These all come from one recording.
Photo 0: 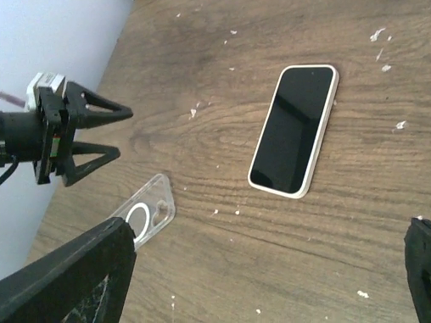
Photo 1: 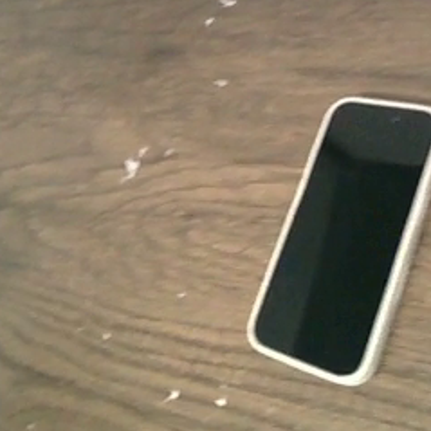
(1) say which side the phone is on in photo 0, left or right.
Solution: Right
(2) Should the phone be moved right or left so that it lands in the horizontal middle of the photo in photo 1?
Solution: Left
